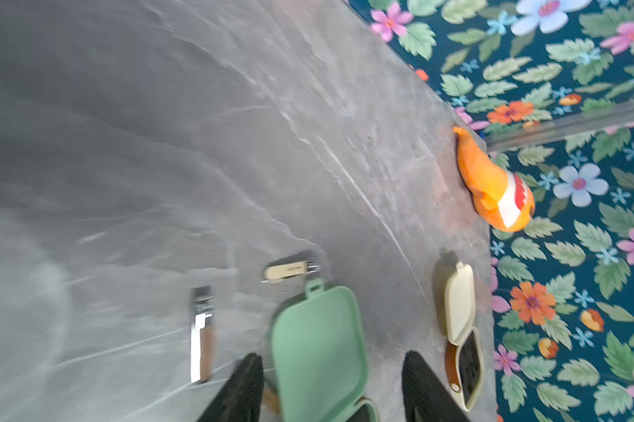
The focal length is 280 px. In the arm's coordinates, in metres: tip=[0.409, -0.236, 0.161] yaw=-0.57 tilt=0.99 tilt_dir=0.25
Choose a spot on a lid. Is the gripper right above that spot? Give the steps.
Lid: at (316, 342)
Spot straight below the gripper: (186, 315)
Offset right in the picture ≈ 0.121 m
Offset up in the picture ≈ -0.037 m
Picture right, in the arm's axes = (cos(yaw), sin(yaw)) = (cos(-0.57), sin(-0.57)) = (0.842, -0.540)
Picture up, in the arm's axes = (-sin(yaw), cos(yaw)) = (0.540, 0.842)
Move = offset right × picture right + offset up × picture up = 0.121 × (0.842, -0.540) + (-0.037) × (0.540, 0.842) = (0.082, -0.096) m
Goal = tip + move = (0.409, -0.236) + (0.082, -0.096) = (0.491, -0.332) m
Distance to move = √(0.082² + (-0.096)²) = 0.126 m
Lined up (within 0.02 m)? 0.126 ≥ 0.02, so no
